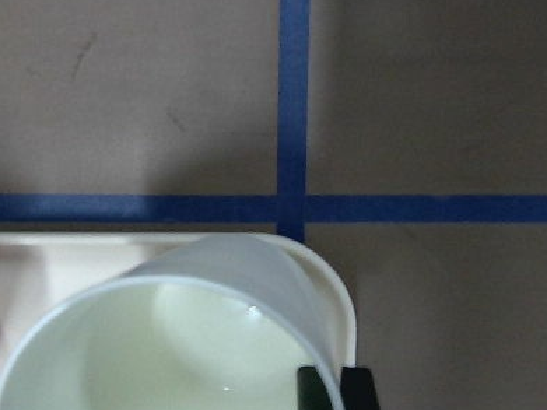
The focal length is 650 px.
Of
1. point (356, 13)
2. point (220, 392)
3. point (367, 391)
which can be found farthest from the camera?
point (356, 13)

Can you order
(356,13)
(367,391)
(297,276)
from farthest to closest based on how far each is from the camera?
(356,13)
(297,276)
(367,391)

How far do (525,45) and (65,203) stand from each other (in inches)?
8.40

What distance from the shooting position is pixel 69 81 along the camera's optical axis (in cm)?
28.1

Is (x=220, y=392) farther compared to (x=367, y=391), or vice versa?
(x=220, y=392)

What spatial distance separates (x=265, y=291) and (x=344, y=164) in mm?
138

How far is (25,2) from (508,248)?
237 mm

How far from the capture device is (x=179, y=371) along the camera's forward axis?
227 millimetres

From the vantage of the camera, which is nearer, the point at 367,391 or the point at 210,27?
the point at 367,391

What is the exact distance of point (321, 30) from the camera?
0.906 ft

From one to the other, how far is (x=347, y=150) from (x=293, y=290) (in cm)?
11.9

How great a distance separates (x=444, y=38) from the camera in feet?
0.905

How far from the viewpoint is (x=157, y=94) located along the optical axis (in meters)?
0.282

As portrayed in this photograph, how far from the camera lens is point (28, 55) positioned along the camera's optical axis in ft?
0.914

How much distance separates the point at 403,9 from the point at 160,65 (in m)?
0.108

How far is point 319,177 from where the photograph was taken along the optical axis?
11.36 inches

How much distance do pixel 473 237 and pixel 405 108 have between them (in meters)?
0.066

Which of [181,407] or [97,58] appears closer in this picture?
[181,407]

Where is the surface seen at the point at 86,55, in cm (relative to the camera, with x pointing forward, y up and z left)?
(27.9, 6.4, 8.0)

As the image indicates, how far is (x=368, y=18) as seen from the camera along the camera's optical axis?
0.275 meters

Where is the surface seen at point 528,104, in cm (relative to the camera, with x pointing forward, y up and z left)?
(28.1, 4.4, -11.2)

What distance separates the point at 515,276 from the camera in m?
0.295

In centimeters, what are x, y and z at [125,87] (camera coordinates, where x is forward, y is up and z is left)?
(28.1, 5.1, 6.4)
